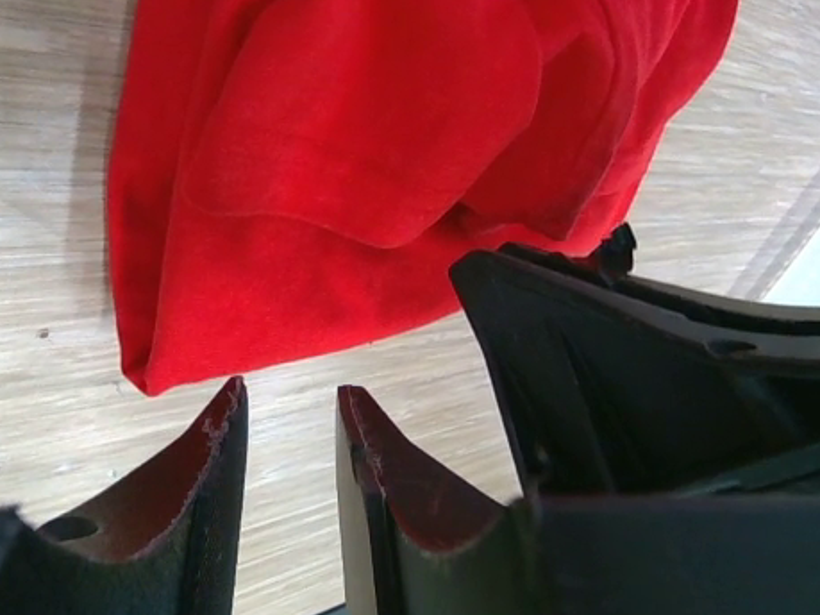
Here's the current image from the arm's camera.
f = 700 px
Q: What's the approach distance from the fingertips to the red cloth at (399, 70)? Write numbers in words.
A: Five centimetres.
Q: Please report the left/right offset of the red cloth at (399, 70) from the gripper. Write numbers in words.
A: Right two centimetres.
